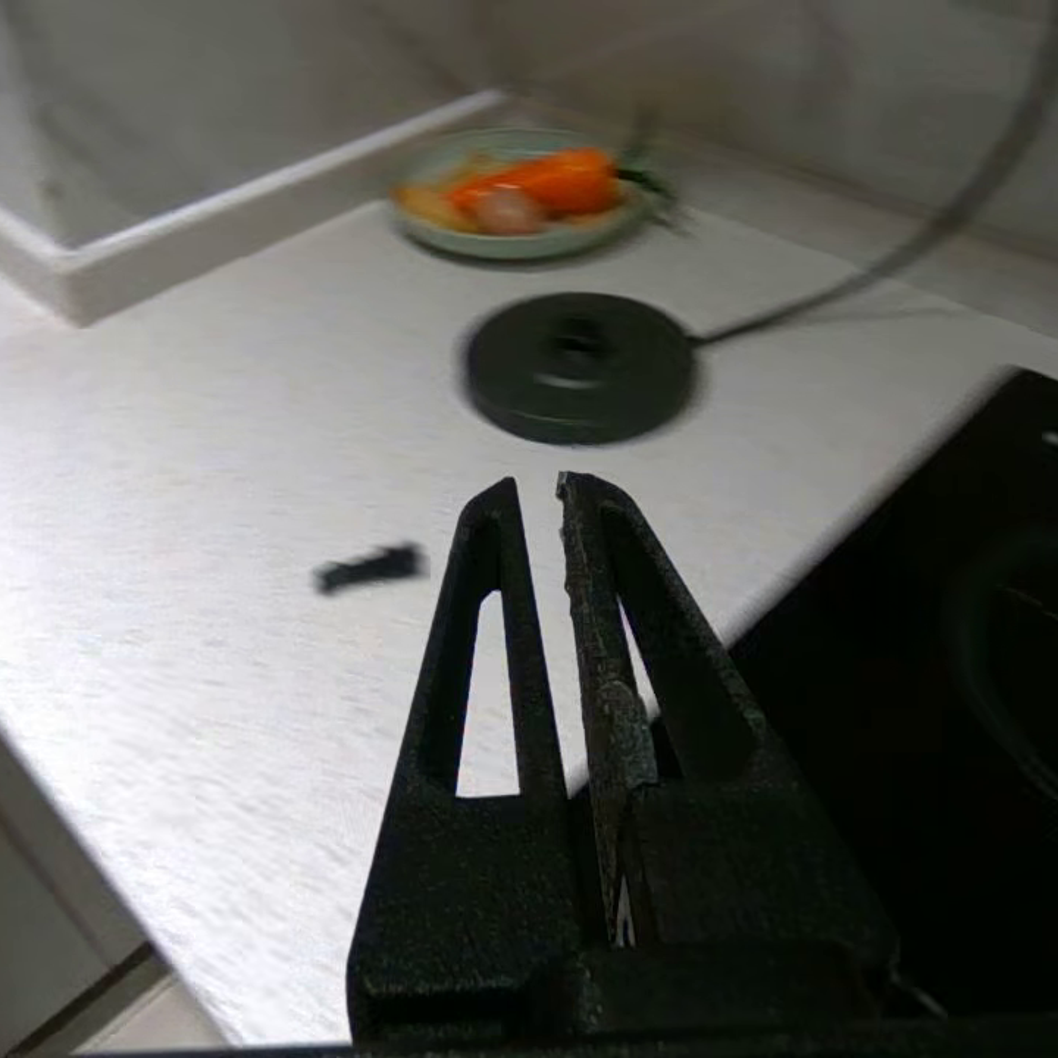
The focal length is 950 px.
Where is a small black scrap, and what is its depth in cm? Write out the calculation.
Pixel: (396, 563)
Opposite edges: (316, 579), (422, 557)
Span in the image = sqrt((422 - 316)^2 + (579 - 557)^2) = 108 px
Physical span ≈ 3.8 cm
Distance from the camera = focal length * physical span / span in the image = 950 * 3.8 / 108 = 33.4 cm
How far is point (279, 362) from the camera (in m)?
0.431
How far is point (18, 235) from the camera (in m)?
0.459
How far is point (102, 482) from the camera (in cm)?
37.4
